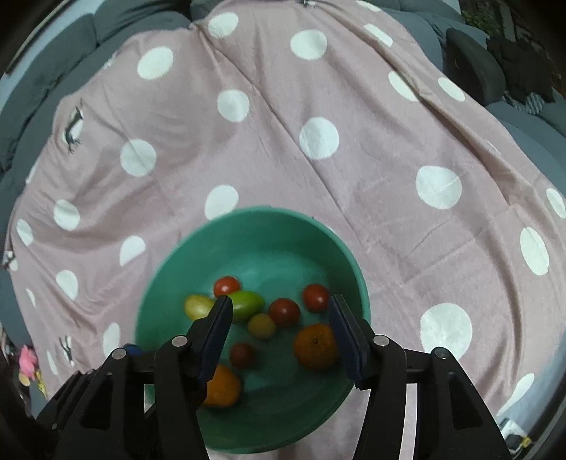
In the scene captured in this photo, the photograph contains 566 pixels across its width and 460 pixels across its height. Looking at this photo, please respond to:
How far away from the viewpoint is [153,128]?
0.284 meters

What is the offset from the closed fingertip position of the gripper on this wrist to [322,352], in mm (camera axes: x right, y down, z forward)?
(30, 48, 20)

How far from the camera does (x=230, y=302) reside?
4.48 inches

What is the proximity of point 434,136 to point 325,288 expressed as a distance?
0.275 meters

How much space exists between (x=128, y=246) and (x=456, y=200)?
0.543 meters

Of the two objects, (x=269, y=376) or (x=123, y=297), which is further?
(x=123, y=297)

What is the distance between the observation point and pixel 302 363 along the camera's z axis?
15.7cm

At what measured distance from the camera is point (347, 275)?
148mm

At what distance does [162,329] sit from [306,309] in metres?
0.151

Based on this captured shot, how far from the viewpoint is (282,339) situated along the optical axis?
0.198 metres

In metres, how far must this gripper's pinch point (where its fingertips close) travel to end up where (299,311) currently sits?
0.075

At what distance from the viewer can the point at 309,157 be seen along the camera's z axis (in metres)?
0.319

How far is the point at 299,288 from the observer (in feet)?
0.731

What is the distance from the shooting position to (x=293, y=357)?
0.602 feet

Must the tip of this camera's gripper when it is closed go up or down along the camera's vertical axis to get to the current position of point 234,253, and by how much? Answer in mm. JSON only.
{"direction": "up", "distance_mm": 24}

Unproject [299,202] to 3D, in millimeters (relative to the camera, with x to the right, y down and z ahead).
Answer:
(26, -58, 316)

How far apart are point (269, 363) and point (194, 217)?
0.280 meters

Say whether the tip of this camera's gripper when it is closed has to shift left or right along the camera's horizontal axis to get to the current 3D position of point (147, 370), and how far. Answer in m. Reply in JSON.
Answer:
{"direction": "left", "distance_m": 0.052}

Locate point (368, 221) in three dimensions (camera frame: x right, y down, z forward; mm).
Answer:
(111, -27, 264)

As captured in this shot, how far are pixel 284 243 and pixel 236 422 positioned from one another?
0.590ft

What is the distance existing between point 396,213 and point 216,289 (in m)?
0.234

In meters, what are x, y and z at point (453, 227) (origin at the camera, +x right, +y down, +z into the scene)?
(0.206, -0.018, 0.202)

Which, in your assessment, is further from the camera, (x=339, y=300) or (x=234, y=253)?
(x=234, y=253)

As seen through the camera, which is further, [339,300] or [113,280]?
[113,280]

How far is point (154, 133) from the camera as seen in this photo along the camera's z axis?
288mm

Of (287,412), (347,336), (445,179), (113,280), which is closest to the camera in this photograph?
(347,336)

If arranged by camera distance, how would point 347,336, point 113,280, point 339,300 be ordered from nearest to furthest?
point 347,336
point 339,300
point 113,280
